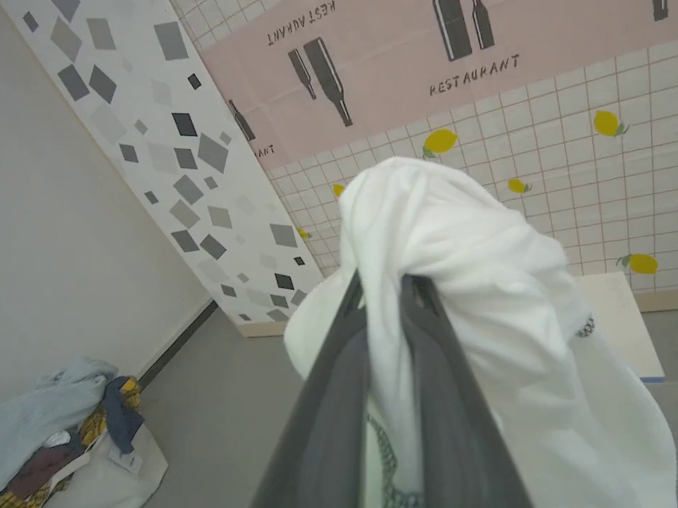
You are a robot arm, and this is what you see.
The point at (138, 109) to the point at (92, 61), how far in cm? Digits only. -> 15.5
Report the point-to-point distance between the point at (10, 328) and the point at (173, 156). Use cm. Digits only. -> 77.8
What's the depth to the point at (92, 61) in cm? Digits only. -> 92.1
